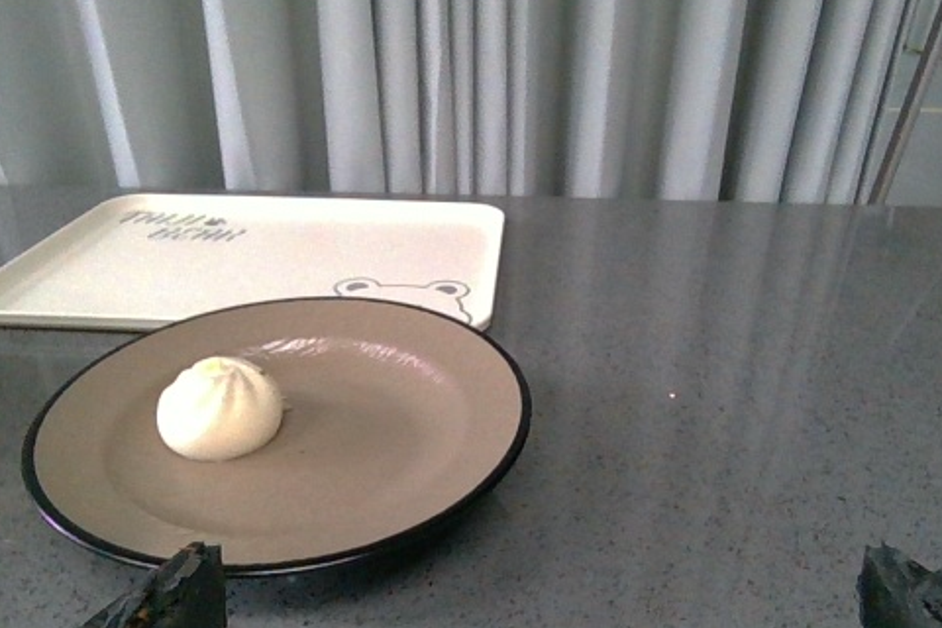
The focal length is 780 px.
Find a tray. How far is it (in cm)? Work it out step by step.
Position in the image: (150, 260)
Opposite edges: (10, 261), (497, 261)
Apparent size = 497 - 10 = 487 px
Actual size ≈ 37.6 cm
Depth = focal length · actual size / apparent size = 780 · 37.6 / 487 = 60.2 cm
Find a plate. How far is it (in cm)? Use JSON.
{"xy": [407, 420], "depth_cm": 39.2}
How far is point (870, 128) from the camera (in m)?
0.74
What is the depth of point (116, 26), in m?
0.73
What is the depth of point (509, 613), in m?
0.31
